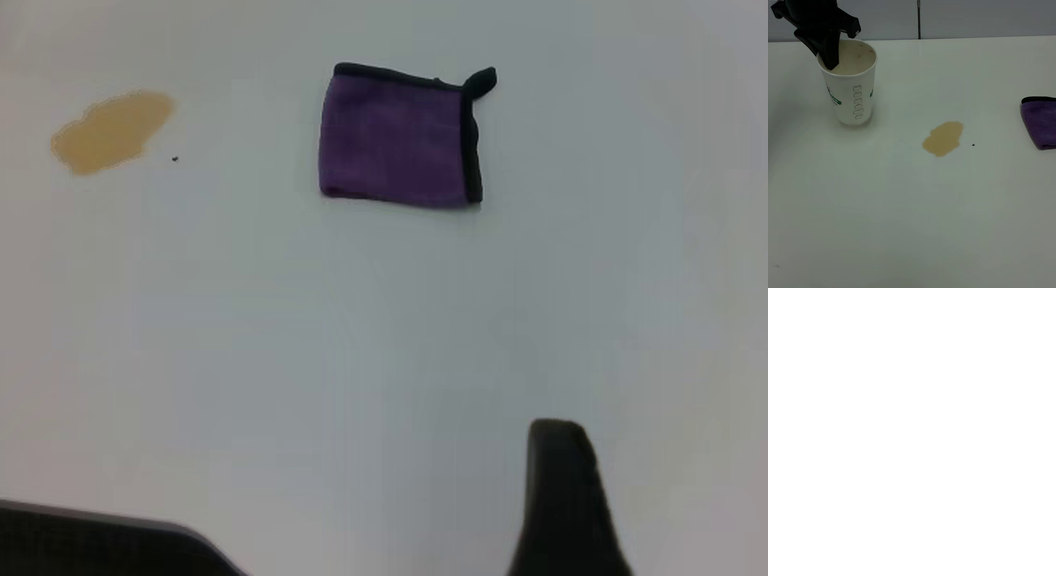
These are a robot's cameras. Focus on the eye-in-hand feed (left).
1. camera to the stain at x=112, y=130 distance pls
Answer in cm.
60.5 cm.
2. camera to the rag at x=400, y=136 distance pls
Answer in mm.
608 mm.
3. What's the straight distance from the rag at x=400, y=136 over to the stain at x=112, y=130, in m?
0.201 m.
